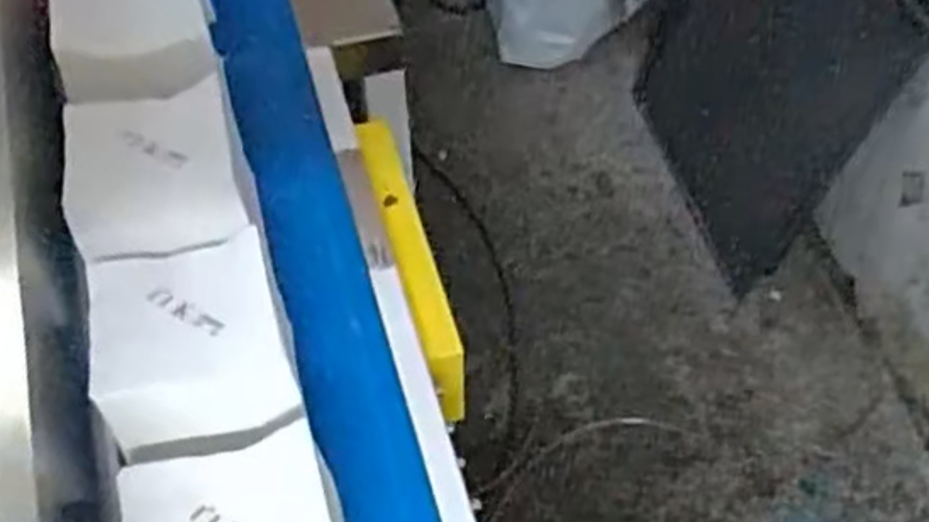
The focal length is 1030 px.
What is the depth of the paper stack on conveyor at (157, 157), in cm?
71.6
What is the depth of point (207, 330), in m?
0.64
